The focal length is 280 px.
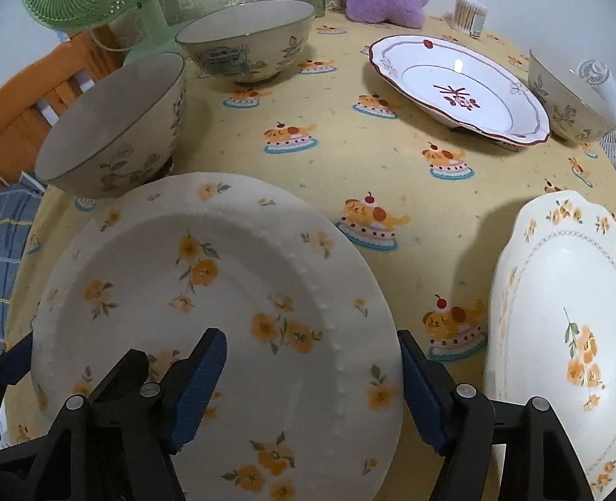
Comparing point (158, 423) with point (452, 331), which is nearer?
point (158, 423)

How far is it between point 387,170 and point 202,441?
0.629ft

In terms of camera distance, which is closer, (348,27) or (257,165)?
(257,165)

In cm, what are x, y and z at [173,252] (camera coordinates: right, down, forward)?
(-7.2, 0.1, 13.8)

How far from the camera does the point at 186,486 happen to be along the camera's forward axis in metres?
0.091

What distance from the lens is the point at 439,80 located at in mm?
218

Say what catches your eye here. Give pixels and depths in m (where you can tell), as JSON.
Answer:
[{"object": "red-trimmed plate", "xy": [459, 83], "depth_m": 0.218}, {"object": "toothpick jar", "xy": [469, 14]}, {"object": "scalloped orange-flower plate", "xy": [581, 350]}]

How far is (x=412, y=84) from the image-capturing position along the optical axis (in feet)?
0.690

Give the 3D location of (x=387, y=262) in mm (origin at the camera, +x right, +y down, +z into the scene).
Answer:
(43, 6, 147)

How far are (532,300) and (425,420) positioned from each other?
107 mm

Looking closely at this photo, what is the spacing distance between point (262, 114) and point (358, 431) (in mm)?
221

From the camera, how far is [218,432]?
10.8 centimetres

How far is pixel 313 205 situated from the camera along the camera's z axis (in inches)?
6.49

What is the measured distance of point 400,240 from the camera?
0.153 meters

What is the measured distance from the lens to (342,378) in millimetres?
96

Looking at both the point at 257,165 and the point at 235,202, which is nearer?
the point at 235,202

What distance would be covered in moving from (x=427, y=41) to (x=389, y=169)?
0.635 ft

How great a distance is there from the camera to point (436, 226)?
0.509ft
